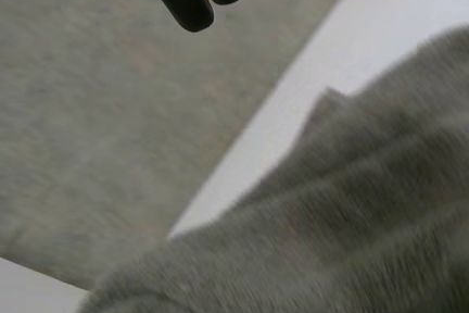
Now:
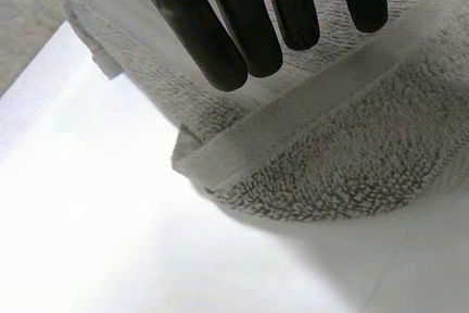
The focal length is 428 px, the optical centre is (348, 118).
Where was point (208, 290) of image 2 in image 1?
out of view
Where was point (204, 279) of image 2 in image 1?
out of view
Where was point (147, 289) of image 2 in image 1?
out of view
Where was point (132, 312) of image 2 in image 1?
out of view
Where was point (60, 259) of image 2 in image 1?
out of view
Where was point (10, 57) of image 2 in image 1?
[195, 171]
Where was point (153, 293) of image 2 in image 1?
out of view
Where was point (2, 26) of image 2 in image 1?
[192, 144]
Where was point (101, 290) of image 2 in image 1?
out of view
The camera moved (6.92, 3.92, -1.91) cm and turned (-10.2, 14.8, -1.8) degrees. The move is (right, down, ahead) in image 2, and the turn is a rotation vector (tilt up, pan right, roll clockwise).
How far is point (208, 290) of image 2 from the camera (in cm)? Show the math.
Same point in image 1: out of view, so can't triangulate
Depth: about 19.0 cm
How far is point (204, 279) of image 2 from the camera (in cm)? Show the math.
Same point in image 1: out of view, so can't triangulate
Depth: about 19.4 cm
